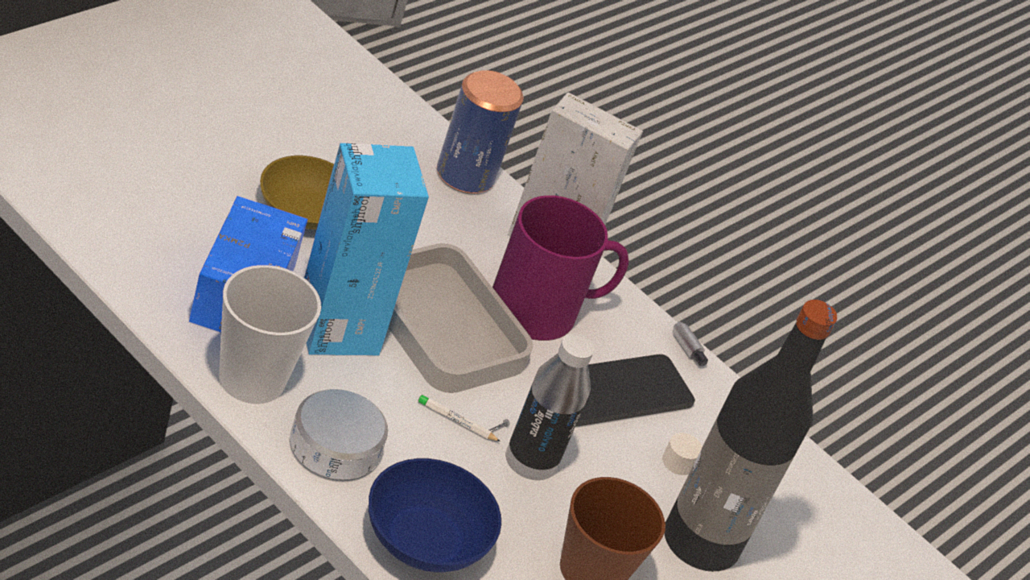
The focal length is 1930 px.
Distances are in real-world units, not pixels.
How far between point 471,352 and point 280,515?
1.019m

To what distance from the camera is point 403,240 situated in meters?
1.757

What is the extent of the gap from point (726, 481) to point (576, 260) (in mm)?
288

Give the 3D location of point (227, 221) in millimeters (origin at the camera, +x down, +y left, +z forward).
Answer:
(-65, 275, 1845)

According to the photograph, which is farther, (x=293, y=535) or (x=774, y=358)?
(x=293, y=535)

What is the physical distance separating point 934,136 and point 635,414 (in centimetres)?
230.4

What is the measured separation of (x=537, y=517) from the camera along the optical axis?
5.793 ft

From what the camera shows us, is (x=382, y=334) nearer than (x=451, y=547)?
No

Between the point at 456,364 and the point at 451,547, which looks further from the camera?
the point at 456,364

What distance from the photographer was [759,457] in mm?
1670

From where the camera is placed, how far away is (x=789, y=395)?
163.9 centimetres

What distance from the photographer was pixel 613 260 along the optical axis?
345.3 centimetres

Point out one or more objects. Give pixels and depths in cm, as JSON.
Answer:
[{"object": "cap", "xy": [681, 453], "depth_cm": 184.0}]

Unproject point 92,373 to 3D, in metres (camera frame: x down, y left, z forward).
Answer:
(0.113, 0.571, 2.611)

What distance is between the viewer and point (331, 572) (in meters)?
2.780

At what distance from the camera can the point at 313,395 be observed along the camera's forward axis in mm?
1752

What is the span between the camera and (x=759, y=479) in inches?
66.48

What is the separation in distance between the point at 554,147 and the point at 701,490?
0.415 m
